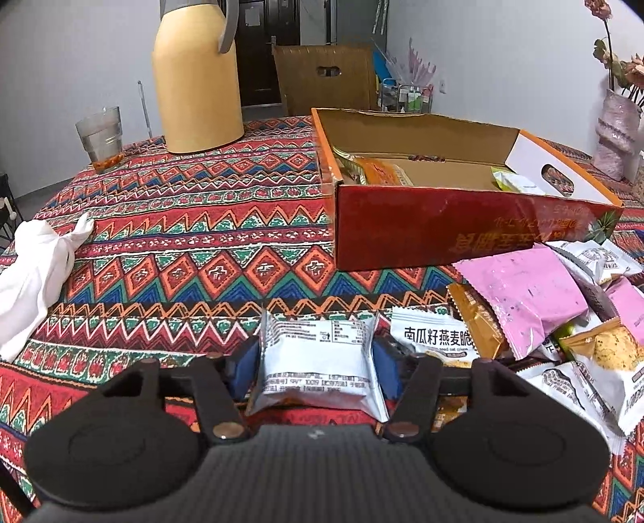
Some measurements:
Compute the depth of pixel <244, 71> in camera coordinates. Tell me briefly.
I'd say 3.69 metres.
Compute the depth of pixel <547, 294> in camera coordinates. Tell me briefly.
I'd say 0.14 metres.
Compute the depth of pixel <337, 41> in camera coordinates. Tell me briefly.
I'd say 2.21 metres.
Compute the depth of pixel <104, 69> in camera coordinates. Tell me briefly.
I'd say 1.65 metres.
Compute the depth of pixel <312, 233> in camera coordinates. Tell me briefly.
I'd say 0.25 metres.
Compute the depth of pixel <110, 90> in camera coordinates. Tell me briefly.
I'd say 1.80 metres.
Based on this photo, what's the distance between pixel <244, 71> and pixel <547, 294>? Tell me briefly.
Roughly 4.77 metres.
